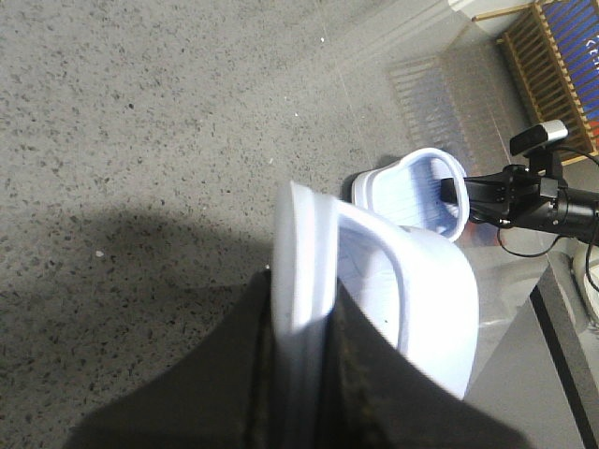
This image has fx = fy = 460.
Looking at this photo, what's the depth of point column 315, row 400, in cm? Depth: 10.0 centimeters.
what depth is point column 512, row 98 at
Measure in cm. It's 137.4 centimeters away.
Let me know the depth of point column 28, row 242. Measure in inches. 7.2 inches from the camera.
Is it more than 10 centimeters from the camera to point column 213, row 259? Yes.
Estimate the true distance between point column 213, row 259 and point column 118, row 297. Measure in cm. The distance is about 6.0 centimeters.
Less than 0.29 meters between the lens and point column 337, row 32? No.
